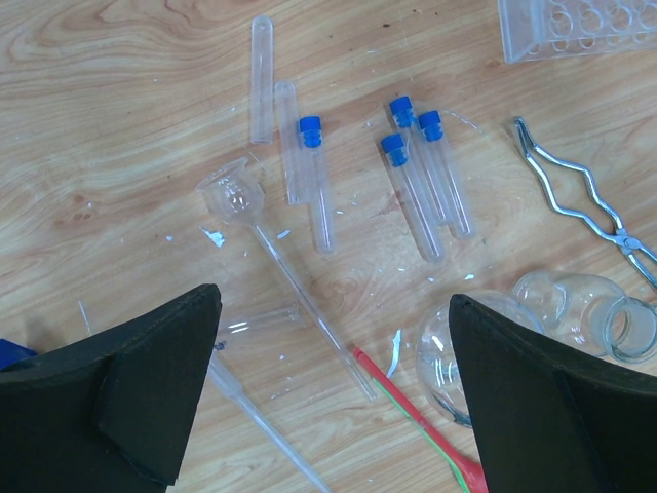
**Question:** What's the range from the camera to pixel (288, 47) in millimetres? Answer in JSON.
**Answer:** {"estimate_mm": 250}

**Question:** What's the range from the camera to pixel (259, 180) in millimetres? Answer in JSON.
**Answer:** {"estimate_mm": 251}

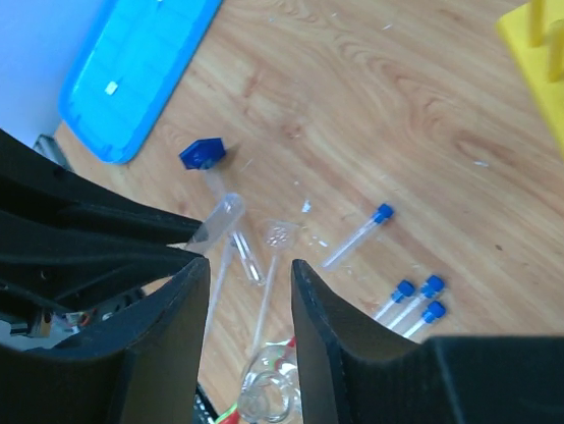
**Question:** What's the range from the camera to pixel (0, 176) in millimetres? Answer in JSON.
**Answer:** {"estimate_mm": 162}

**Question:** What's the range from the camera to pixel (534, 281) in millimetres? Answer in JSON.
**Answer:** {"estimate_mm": 295}

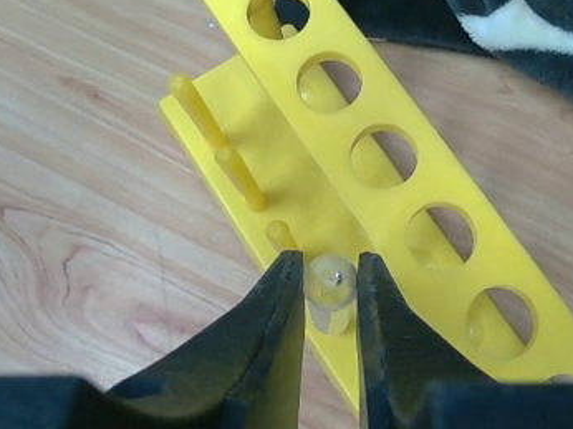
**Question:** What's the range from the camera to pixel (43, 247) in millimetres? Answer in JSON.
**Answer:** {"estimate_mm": 309}

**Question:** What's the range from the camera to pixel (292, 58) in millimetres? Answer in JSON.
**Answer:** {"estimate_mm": 218}

